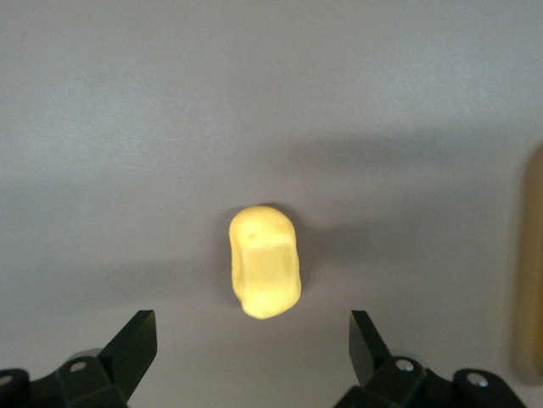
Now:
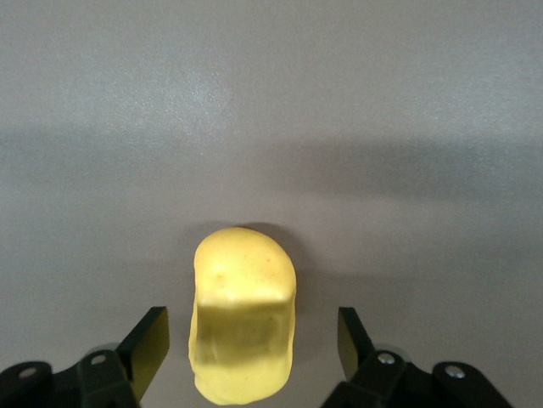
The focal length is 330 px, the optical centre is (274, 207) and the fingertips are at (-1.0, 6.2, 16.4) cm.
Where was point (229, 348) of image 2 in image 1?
[263, 280]
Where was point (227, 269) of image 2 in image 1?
[255, 232]
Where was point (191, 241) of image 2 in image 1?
[221, 223]
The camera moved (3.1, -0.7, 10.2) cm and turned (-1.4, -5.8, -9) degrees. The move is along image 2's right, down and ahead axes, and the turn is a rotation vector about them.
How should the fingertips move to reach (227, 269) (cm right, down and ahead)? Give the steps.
In image 1: (255, 232)
Lens distortion: small
Without the rotation = (255, 232) rotated by (1.4, 5.8, 9) degrees = (285, 223)
Shift in x = 285 - 227 = 58 px
Pixels from centre = 285 - 274 = 11 px
Depth = (focal length * move right - pixels from centre * move ahead) / shift = (330 * 3.1 - 11 * 10.2) / 58 = (1023 - 112.2) / 58 = 910.8 / 58 = 15.7 cm
Right of the camera = (x - centre x) * depth / focal length = (227 - 274) * 15.7 / 330 = -2.2 cm
Down from the camera = (y - centre y) * depth / focal length = (269 - 207) * 15.7 / 330 = 2.9 cm
From the fingertips = (right, down, depth) - fingertips = (-2.2, 2.9, 15.7) - (-1.0, 6.2, 16.4) = (-1.2, -3.3, -0.7) cm
If I closed now, would that point be between the fingertips? no
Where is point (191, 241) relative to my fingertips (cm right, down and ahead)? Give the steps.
In image 1: (221, 223)
Lens distortion: small
Without the rotation = (221, 223) rotated by (1.4, 5.8, 9) degrees = (254, 209)
Shift in x = 254 - 191 = 63 px
Pixels from centre = 254 - 274 = -20 px
Depth = (focal length * move right - pixels from centre * move ahead) / shift = (330 * 3.1 - (-20) * 10.2) / 63 = (1023 - (-204)) / 63 = 1227 / 63 = 19.5 cm
Right of the camera = (x - centre x) * depth / focal length = (191 - 274) * 19.5 / 330 = -4.9 cm
Down from the camera = (y - centre y) * depth / focal length = (241 - 207) * 19.5 / 330 = 2.0 cm
From the fingertips = (right, down, depth) - fingertips = (-4.9, 2.0, 19.5) - (-1.0, 6.2, 16.4) = (-3.9, -4.2, 3.1) cm
If I closed now, would that point be between the fingertips? no
